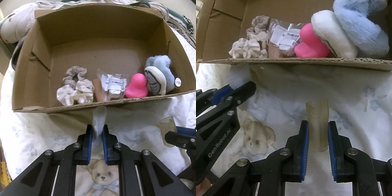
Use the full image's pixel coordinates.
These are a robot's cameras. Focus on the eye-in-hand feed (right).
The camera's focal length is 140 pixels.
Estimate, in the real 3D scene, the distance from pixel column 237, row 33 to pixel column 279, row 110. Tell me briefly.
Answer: Around 0.190 m.
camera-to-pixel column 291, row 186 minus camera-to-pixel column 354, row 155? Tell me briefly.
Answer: By about 0.100 m.
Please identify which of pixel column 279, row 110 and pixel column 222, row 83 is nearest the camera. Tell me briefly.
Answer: Pixel column 279, row 110 is closer to the camera.
